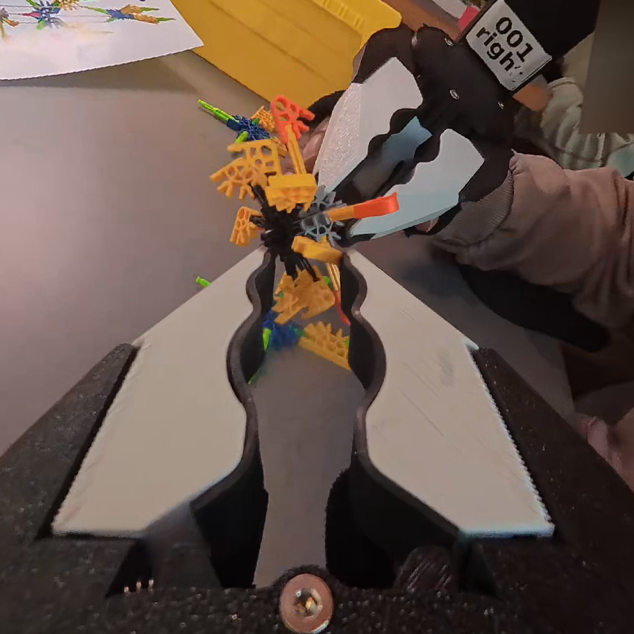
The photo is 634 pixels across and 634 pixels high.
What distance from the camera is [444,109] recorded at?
232 millimetres

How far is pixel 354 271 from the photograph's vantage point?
0.124m

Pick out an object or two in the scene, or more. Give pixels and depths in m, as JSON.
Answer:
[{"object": "spoked toy assembly", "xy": [287, 211], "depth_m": 0.142}]

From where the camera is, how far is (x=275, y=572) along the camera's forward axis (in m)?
0.185

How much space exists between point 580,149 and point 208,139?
2.984 feet

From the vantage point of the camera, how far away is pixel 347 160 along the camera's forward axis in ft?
0.568

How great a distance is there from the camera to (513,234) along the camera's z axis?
0.368m

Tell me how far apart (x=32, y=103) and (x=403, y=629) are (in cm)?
35.6

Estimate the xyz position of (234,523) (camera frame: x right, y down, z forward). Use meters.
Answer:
(-0.013, 0.032, 0.074)

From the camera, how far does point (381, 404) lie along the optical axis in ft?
0.274

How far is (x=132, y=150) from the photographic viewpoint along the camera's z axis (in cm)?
31.5

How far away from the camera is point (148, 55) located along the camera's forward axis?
370mm

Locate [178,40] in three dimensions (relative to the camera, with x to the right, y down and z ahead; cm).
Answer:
(-11.6, -23.2, 38.9)
